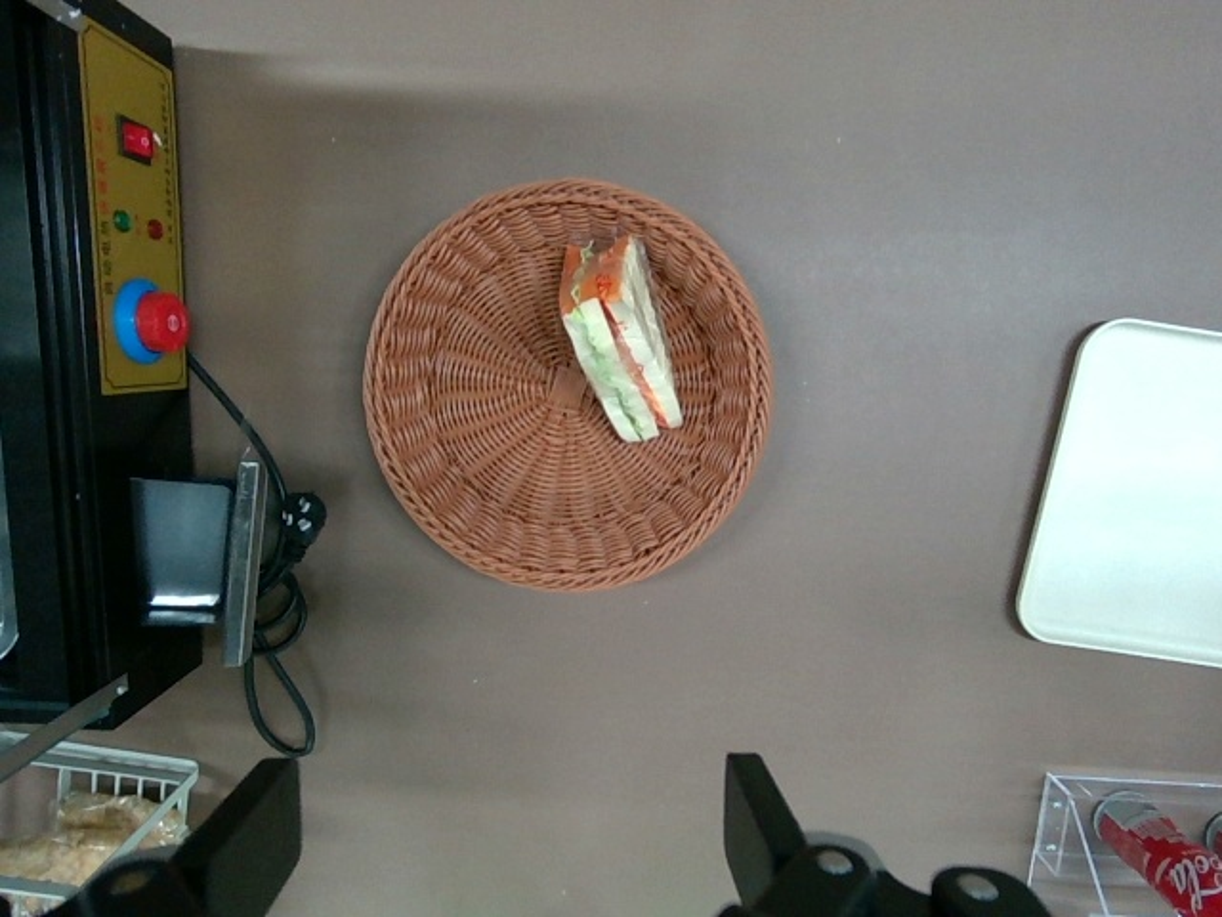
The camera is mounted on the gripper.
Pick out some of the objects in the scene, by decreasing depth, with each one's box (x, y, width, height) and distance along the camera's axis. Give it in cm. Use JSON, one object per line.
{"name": "clear plastic bin", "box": [1027, 774, 195, 143], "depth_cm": 63.6}
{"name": "white plastic basket", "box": [0, 732, 199, 185], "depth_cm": 61.1}
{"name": "white tray", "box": [1018, 319, 204, 348], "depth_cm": 59.5}
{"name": "packaged bread", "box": [0, 791, 187, 124], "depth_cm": 58.2}
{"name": "round wicker basket", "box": [365, 180, 406, 410], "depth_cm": 56.9}
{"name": "red soda can", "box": [1094, 791, 128, 126], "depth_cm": 54.4}
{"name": "black machine", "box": [0, 0, 202, 726], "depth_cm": 45.7}
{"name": "wrapped sandwich", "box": [559, 235, 123, 206], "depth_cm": 45.4}

